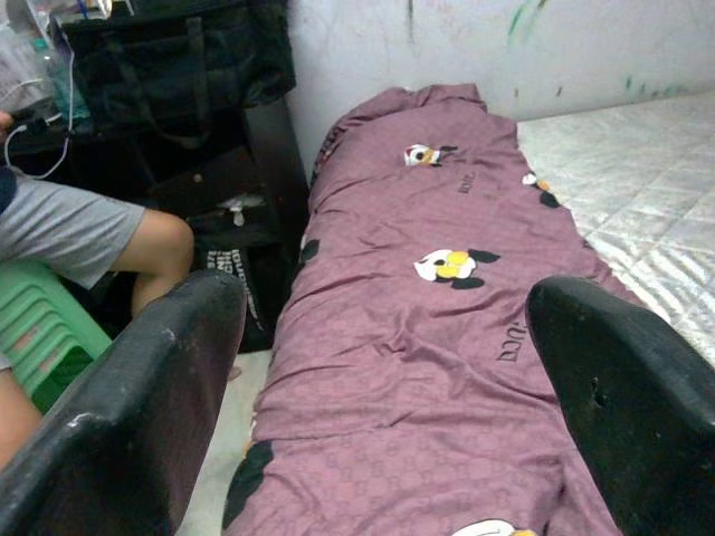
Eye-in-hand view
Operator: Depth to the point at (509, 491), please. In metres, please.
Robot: approximately 0.38 m
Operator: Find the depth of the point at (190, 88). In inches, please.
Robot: approximately 37 in
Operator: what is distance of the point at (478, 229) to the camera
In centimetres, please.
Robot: approximately 79 cm
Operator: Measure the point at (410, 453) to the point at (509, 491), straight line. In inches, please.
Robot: approximately 4 in
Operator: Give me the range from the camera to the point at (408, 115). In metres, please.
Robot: approximately 1.20 m
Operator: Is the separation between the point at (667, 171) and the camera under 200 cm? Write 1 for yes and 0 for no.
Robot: 1
